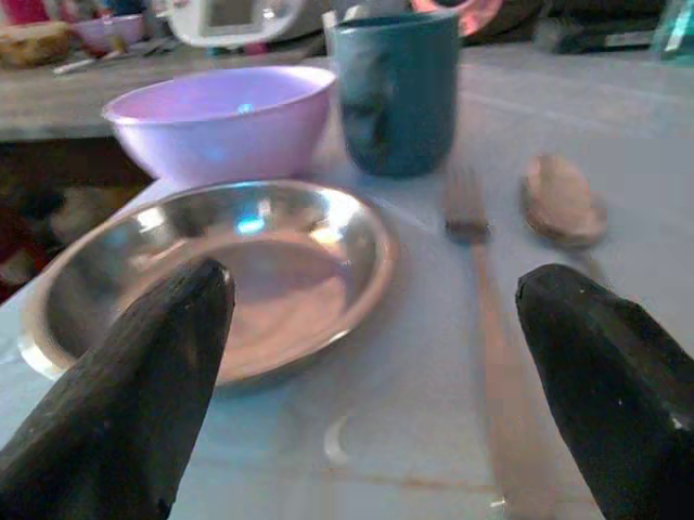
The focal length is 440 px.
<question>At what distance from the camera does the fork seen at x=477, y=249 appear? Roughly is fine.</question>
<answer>Its depth is about 0.21 metres.</answer>
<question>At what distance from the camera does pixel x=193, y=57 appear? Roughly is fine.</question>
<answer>Its depth is about 0.82 metres.</answer>
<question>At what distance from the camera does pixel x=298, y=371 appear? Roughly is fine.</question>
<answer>Its depth is about 0.16 metres.</answer>
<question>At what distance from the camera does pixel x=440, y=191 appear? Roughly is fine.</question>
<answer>Its depth is about 0.27 metres.</answer>
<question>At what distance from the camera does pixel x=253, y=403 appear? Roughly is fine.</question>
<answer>Its depth is about 0.15 metres.</answer>
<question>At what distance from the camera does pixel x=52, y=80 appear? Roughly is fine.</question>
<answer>Its depth is about 0.79 metres.</answer>
